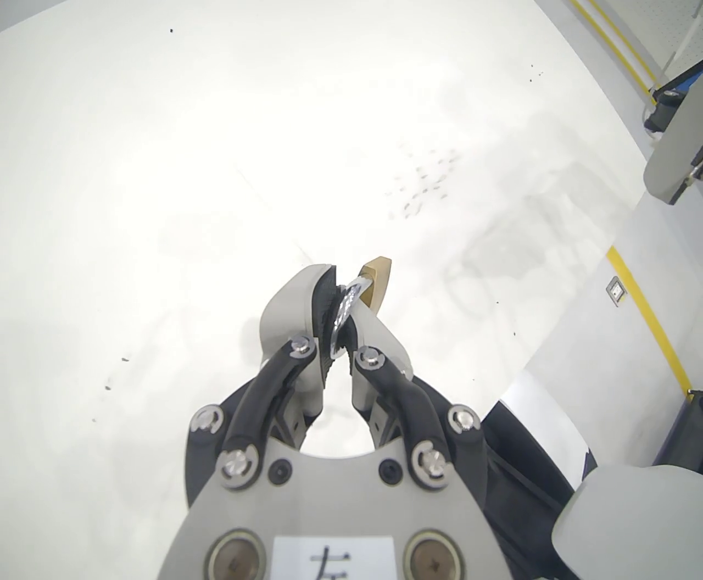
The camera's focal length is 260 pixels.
(1) Which is nearest the camera out of the silver shackle at [344, 307] and the surface at [193, 341]?
Solution: silver shackle at [344, 307]
(2) Which of the surface at [392, 172] and the surface at [299, 303] is at the front, depth-wise?
Solution: surface at [299, 303]
(3) What's the range from the camera to the surface at [403, 244]? I need it in cm.
Solution: 25.9
(4) Distance of the surface at [380, 514] from the lens? I need it in cm.
Solution: 5.2
(5) The surface at [597, 188] closer than the surface at [467, 325]?
Solution: nope
(6) How far from the silver shackle at [344, 307] is the surface at [467, 325]? I need it in cm.
Solution: 20.9
(7) The surface at [299, 303] and the surface at [193, 341]: distance? I need it in cm.
Solution: 14.8
